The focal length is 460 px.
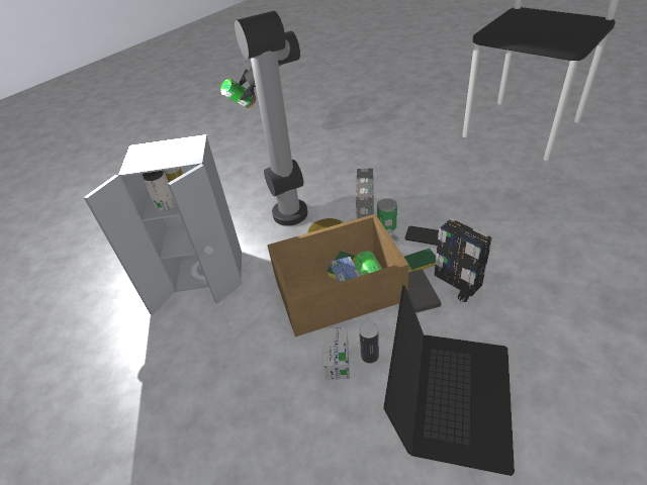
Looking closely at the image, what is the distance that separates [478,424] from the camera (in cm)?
115.8

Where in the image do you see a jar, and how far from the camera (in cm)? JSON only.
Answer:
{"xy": [159, 190], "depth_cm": 134.8}

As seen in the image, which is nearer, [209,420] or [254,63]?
[209,420]

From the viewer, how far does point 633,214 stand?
66.00 inches

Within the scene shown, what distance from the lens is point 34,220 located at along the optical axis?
2002mm

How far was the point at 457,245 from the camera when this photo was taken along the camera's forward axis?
1.387 m

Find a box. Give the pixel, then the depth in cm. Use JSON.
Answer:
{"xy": [336, 354], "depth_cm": 127.6}

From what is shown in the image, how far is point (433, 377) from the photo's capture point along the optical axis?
4.147 ft

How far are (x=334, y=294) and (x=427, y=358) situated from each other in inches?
12.68

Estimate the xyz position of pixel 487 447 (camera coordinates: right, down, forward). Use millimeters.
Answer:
(401, 500, 1116)

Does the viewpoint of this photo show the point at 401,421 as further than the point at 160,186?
No

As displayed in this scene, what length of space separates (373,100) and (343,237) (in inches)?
49.33

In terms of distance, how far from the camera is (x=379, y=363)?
4.353ft

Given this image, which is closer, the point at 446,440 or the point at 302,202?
the point at 446,440

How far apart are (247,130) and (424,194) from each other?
3.445ft

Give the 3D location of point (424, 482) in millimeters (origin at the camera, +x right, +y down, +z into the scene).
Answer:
(238, 569, 1083)

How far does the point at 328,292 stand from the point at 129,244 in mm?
611

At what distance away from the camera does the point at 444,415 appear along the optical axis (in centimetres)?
118.2

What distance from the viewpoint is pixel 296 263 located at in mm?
1568
